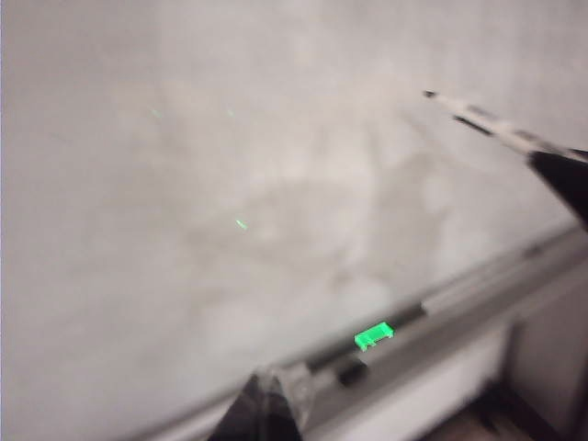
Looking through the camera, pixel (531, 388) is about 1422 millimeters away.
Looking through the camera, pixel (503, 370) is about 1538 millimeters away.
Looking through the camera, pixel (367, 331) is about 501 millimeters away.
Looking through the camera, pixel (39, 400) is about 302 millimeters away.
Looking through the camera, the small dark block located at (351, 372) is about 467 millimeters away.
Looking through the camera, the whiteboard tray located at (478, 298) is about 595 millimeters away.
